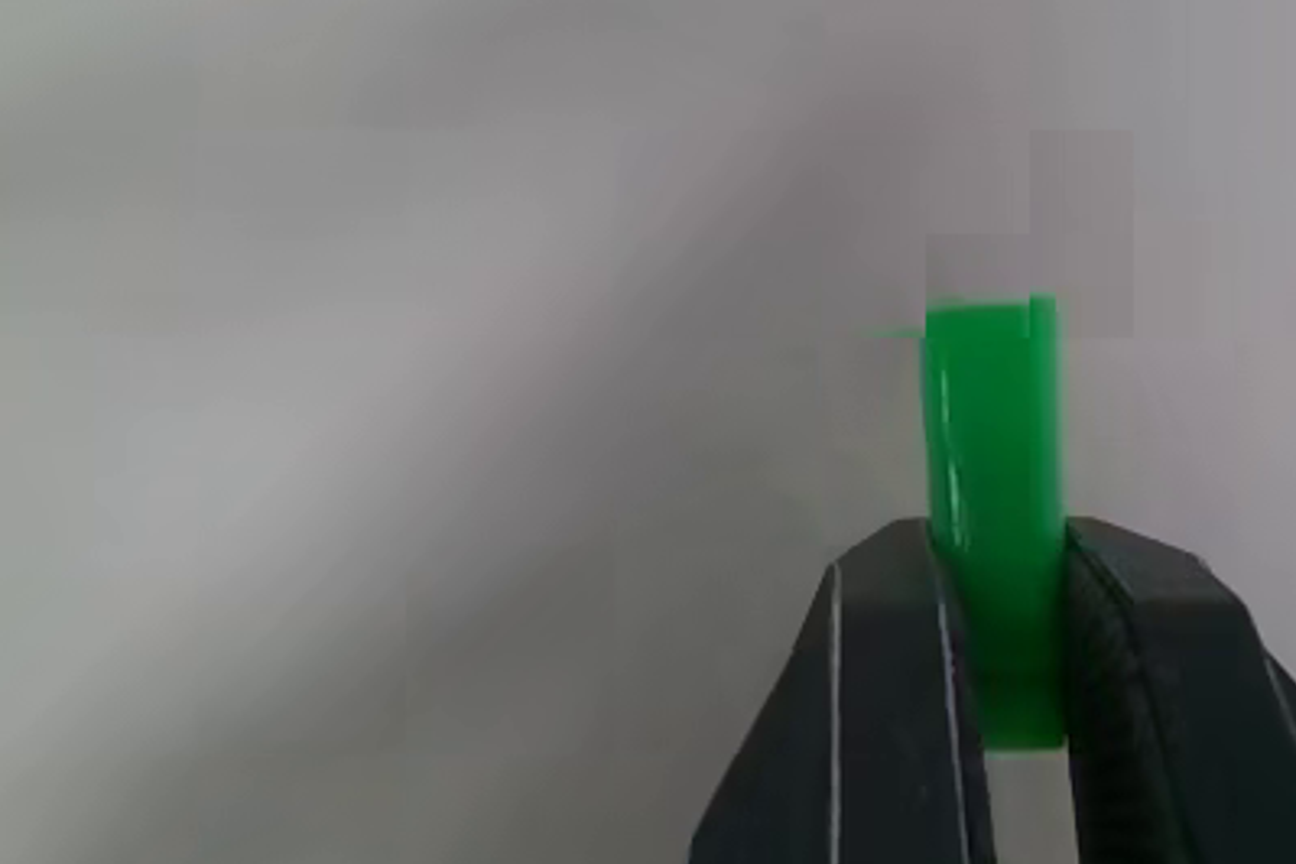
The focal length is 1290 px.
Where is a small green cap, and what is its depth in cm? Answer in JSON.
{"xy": [992, 355], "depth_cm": 9.2}
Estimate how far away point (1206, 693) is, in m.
0.068
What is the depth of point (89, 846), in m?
0.101
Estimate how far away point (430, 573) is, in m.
0.112
